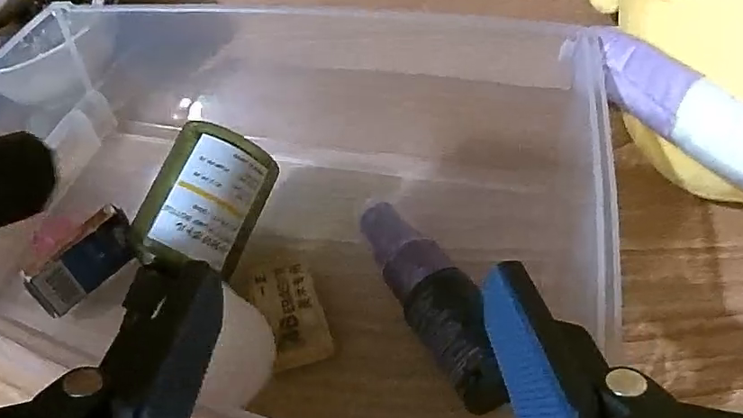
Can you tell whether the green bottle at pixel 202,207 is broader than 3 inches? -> no
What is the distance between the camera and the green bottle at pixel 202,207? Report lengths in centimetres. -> Close to 18.0 centimetres.
